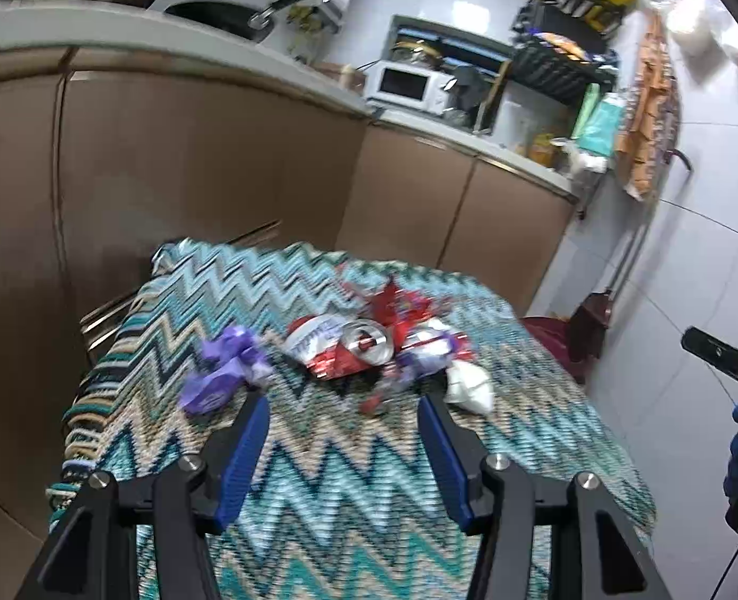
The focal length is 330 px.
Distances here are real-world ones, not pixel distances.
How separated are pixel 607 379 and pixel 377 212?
3.545ft

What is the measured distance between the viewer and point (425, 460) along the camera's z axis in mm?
255

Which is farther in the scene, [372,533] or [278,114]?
[278,114]

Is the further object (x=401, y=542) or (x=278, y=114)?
(x=278, y=114)

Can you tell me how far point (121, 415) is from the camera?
0.182 meters

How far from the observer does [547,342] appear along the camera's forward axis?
922 mm

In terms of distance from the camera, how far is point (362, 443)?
25.4 centimetres

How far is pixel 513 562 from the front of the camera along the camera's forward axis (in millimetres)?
44

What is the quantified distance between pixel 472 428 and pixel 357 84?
1667 mm

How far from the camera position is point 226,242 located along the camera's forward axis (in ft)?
1.970

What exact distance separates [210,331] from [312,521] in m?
0.217

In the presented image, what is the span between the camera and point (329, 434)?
0.829 ft

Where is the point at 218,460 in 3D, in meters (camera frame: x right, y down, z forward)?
(-0.040, 0.043, 0.073)

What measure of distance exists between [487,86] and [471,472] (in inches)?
69.13

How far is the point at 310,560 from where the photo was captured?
0.156 metres

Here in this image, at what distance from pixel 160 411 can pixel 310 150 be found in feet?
2.555

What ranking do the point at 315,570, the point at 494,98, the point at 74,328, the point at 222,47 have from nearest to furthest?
the point at 315,570
the point at 74,328
the point at 222,47
the point at 494,98

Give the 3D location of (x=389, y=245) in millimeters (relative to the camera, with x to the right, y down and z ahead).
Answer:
(90, -233, 1392)

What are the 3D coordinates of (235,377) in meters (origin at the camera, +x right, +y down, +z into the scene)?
(-0.103, 0.060, 0.233)

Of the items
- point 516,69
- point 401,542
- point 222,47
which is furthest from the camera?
point 516,69

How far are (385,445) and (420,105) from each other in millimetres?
1762

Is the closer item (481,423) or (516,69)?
(481,423)

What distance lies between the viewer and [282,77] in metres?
0.511
